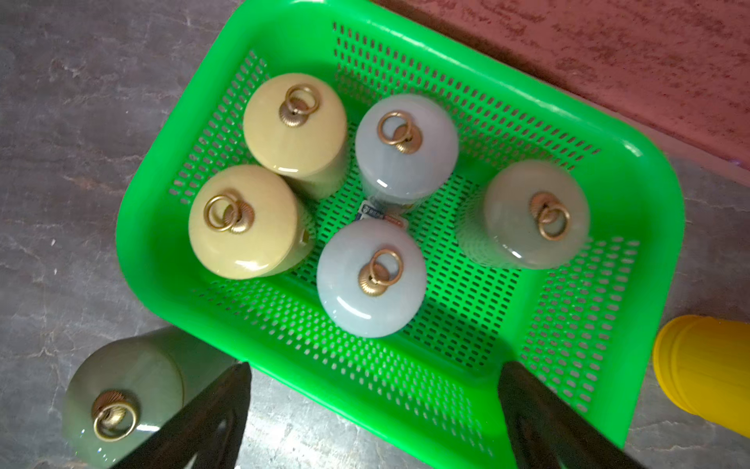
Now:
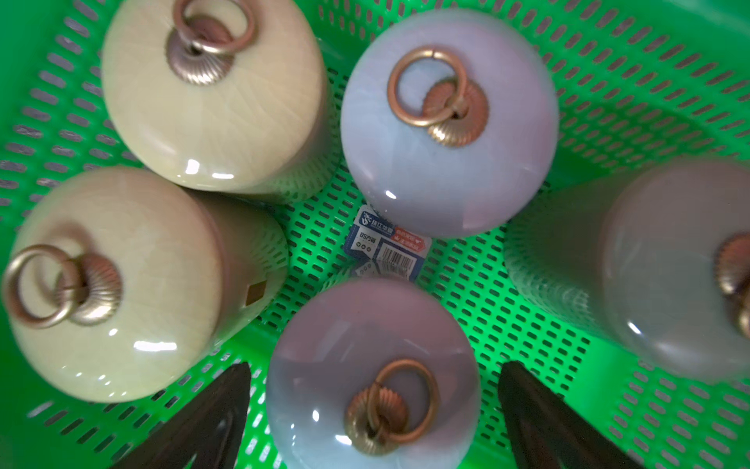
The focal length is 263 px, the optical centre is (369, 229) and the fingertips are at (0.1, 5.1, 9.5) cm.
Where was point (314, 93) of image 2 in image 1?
[342, 132]
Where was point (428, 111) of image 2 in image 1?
[395, 138]
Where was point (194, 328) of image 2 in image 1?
[285, 239]
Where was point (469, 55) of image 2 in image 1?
[412, 114]
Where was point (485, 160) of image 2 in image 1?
[421, 159]
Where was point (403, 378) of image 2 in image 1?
[386, 258]
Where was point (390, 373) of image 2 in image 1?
[380, 254]
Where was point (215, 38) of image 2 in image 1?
[301, 108]
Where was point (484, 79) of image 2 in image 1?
[420, 124]
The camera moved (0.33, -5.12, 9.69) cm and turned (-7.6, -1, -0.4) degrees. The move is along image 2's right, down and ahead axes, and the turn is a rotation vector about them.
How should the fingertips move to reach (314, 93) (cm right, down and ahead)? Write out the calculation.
In image 1: (342, 132)
Lens distortion: small
Without the rotation = (342, 132) rotated by (7.6, 1, 0.4) degrees = (346, 90)
Shift in x = 346 - 314 = 32 px
Pixels from centre = 346 - 369 = -23 px
Depth = (focal length * move right - pixels from centre * move ahead) / shift = (263 * 0.33 - (-23) * 9.69) / 32 = (86.79 - (-222.87)) / 32 = 309.66 / 32 = 9.7 cm
Right of the camera ≈ -2.0 cm
Down from the camera ≈ -4.7 cm
Offset = (right, down, depth) - fingertips = (-2.0, -4.7, 9.7) - (0.1, 5.1, 9.5) = (-2.1, -9.8, 0.2) cm
Between the fingers? no
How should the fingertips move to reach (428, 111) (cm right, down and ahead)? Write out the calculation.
In image 1: (395, 138)
Lens distortion: small
Without the rotation = (395, 138) rotated by (7.6, 1, 0.4) degrees = (402, 97)
Shift in x = 402 - 428 = -26 px
Pixels from centre = 402 - 369 = 33 px
Depth = (focal length * move right - pixels from centre * move ahead) / shift = (263 * 0.33 - 33 * 9.69) / (-26) = (86.79 - 319.77) / (-26) = -232.98 / (-26) = 9.0 cm
Right of the camera ≈ 2.0 cm
Down from the camera ≈ -3.7 cm
Offset = (right, down, depth) - fingertips = (2.0, -3.7, 9.0) - (0.1, 5.1, 9.5) = (1.9, -8.8, -0.5) cm
Between the fingers? no
